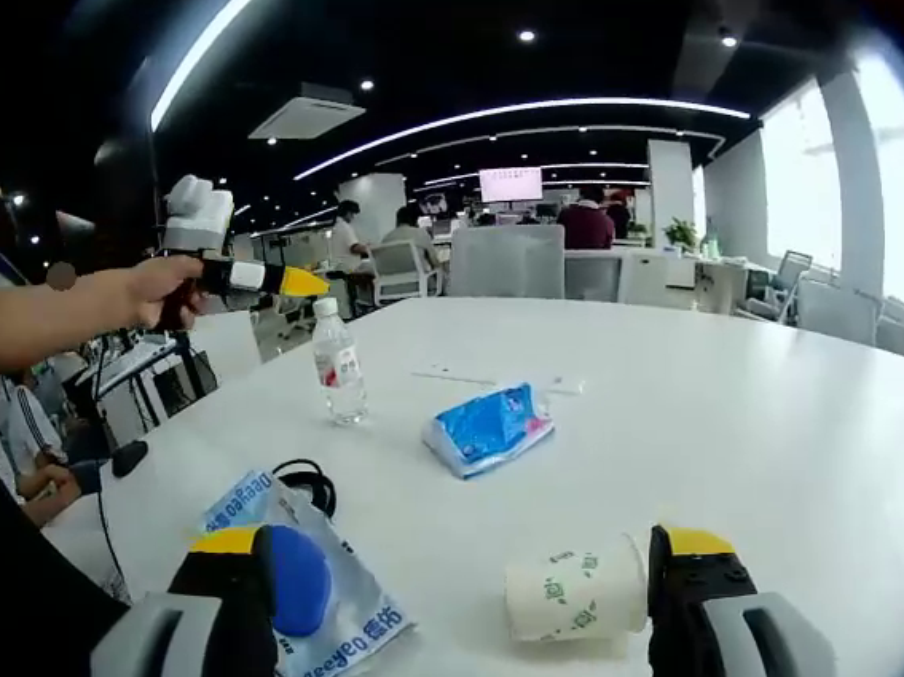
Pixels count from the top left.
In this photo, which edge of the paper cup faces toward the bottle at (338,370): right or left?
left
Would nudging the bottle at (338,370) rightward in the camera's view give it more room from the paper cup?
no
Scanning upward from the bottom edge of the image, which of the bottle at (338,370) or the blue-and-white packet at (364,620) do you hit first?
the blue-and-white packet
